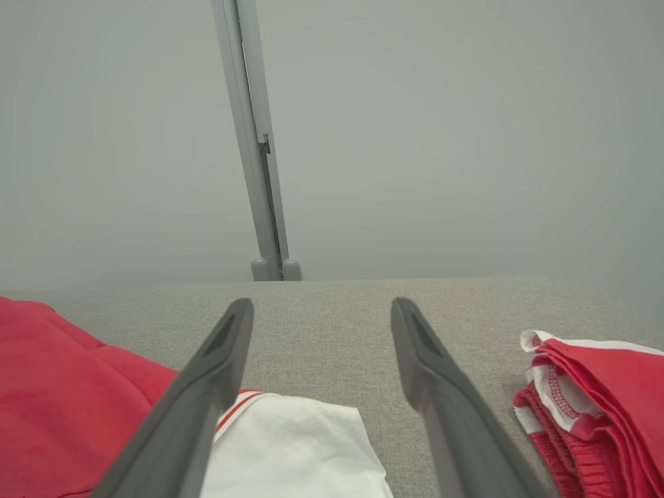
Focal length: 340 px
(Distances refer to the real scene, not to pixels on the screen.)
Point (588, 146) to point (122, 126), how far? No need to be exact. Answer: Around 86 cm.
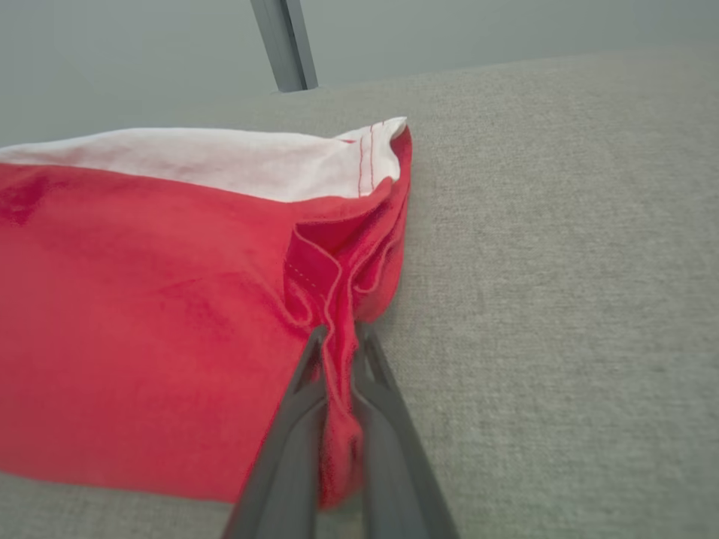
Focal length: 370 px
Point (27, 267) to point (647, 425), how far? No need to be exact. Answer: Around 22 cm.
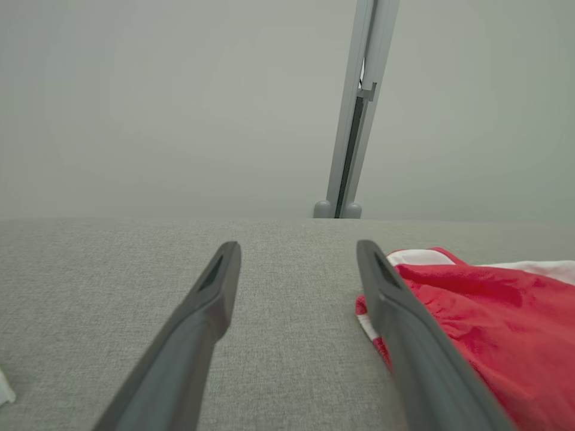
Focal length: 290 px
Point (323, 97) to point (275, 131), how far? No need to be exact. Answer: Around 12 cm.
